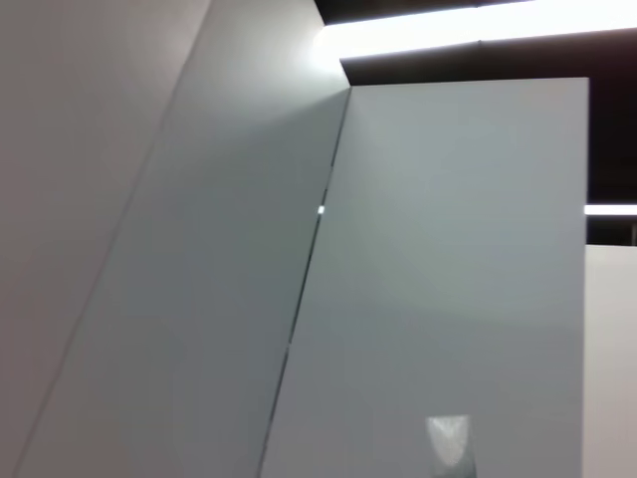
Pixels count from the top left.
Pixel column 258, row 235 lies at roughly 80.4 cm from the camera.
Pixel column 110, row 270 lies at roughly 55.5 cm from the camera.
Pixel column 526, row 368 lies at roughly 78.8 cm from the camera.
Pixel column 609, row 224 lies at roughly 381.3 cm from the camera.
Pixel column 117, row 21 lies at roughly 55.8 cm from the camera.
